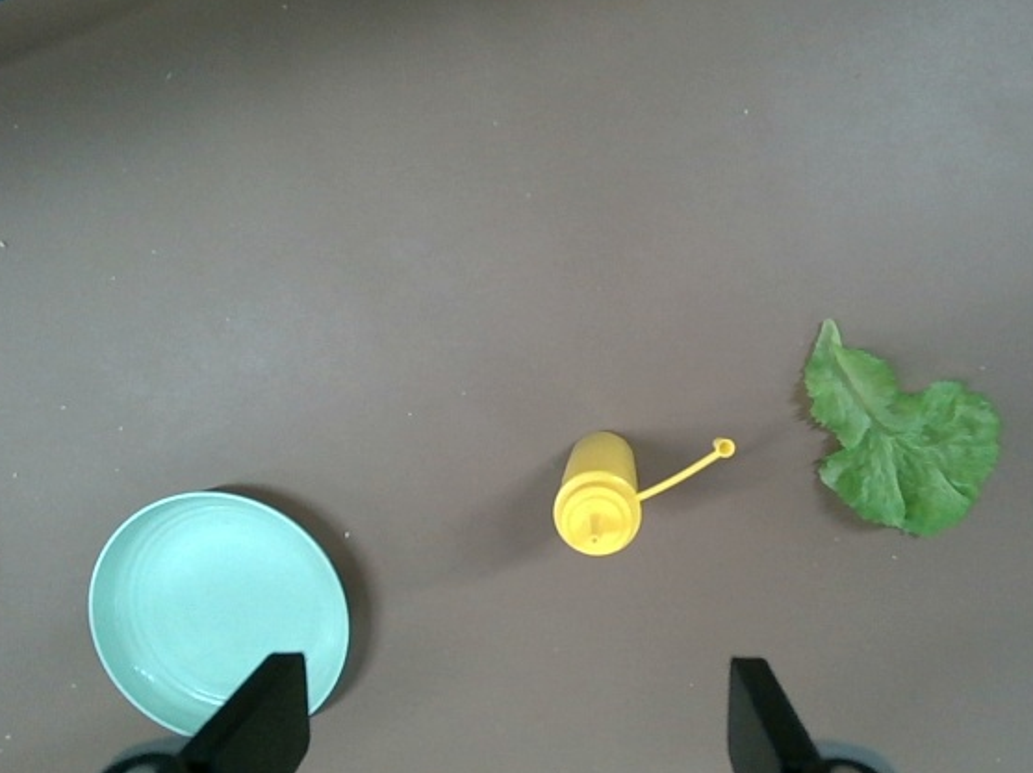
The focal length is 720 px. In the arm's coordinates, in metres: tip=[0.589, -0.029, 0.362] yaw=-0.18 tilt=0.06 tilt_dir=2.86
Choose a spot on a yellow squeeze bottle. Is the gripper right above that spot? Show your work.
Yellow squeeze bottle: at (598, 503)
Where the gripper would land: (575, 468)
Offset right in the picture ≈ 0.014 m
Offset up in the picture ≈ -0.012 m
Picture right, in the arm's axes = (cos(yaw), sin(yaw)) = (cos(-0.18), sin(-0.18)) = (0.984, -0.179)
Picture up, in the arm's axes = (-sin(yaw), cos(yaw)) = (0.179, 0.984)
Move = offset right · picture right + offset up · picture up = 0.014 · (0.984, -0.179) + (-0.012) · (0.179, 0.984) = (0.012, -0.014) m
Goal = tip + move = (0.589, -0.029) + (0.012, -0.014) = (0.601, -0.043) m
Length of the move = √(0.012² + (-0.014)²) = 0.018 m
Lined up (within 0.02 m)? 0.018 < 0.02, so yes
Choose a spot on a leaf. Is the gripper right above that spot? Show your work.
Leaf: at (911, 466)
Where the gripper would land: (575, 468)
Offset right in the picture ≈ 0.235 m
Offset up in the picture ≈ -0.019 m
Picture right, in the arm's axes = (cos(yaw), sin(yaw)) = (cos(-0.18), sin(-0.18)) = (0.984, -0.179)
Picture up, in the arm's axes = (-sin(yaw), cos(yaw)) = (0.179, 0.984)
Move = offset right · picture right + offset up · picture up = 0.235 · (0.984, -0.179) + (-0.019) · (0.179, 0.984) = (0.228, -0.061) m
Goal = tip + move = (0.589, -0.029) + (0.228, -0.061) = (0.817, -0.090) m
Length of the move = √(0.228² + (-0.061)²) = 0.236 m
Lined up (within 0.02 m)? 0.236 ≥ 0.02, so no
